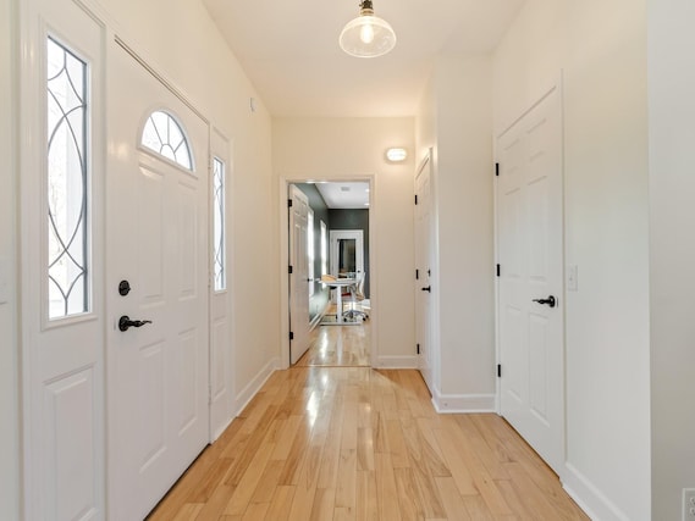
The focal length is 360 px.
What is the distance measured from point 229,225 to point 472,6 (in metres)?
2.18

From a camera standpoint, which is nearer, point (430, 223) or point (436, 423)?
point (436, 423)

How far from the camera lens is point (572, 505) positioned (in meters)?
1.64

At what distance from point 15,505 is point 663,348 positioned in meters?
2.09

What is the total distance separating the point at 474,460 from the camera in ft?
6.71

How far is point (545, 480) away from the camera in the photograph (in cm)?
184

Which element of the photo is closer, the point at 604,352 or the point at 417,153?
the point at 604,352

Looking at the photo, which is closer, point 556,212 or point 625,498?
point 625,498

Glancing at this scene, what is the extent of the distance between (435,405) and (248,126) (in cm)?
283

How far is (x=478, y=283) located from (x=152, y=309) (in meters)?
2.17

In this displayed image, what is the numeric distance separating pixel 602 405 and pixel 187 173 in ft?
7.70

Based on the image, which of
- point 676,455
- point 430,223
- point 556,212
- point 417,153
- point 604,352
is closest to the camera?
point 676,455

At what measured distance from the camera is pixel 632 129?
4.35ft

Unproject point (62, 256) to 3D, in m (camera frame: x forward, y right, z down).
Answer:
(1.28, -0.96, -0.01)

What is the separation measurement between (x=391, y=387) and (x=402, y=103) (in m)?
2.76

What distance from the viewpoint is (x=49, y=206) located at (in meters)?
1.22

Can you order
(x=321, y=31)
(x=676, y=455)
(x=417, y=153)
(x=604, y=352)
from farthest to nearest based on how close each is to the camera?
1. (x=417, y=153)
2. (x=321, y=31)
3. (x=604, y=352)
4. (x=676, y=455)

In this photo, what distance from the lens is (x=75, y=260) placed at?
1330 mm

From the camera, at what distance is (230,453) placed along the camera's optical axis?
7.24 ft

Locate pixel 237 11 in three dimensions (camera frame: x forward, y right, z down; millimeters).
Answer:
(2350, -694, -1587)

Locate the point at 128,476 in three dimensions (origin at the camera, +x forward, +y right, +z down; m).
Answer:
(1.55, -0.90, 0.89)

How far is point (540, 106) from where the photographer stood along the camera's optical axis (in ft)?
6.68

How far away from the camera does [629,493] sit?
1343mm
